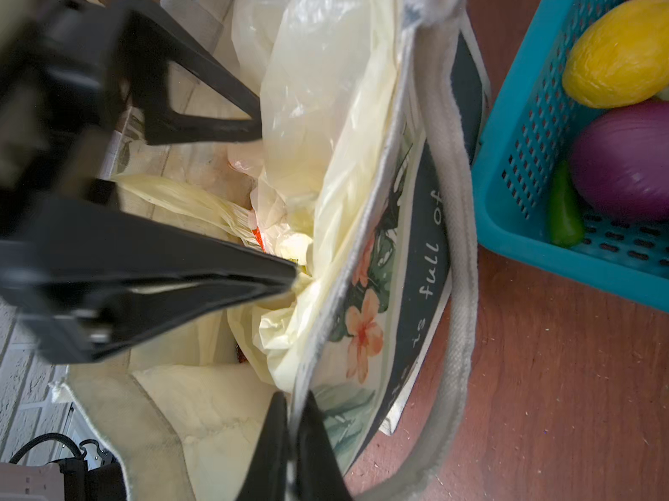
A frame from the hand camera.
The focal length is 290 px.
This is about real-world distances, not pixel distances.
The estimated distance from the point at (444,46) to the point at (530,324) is twenty-five centimetres.
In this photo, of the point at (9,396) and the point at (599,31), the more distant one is the point at (9,396).
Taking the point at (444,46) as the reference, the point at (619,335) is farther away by sixteen centimetres.
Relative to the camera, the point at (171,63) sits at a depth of twelve centimetres.
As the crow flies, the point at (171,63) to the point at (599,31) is twenty-six centimetres.
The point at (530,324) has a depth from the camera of twenty-six centimetres.
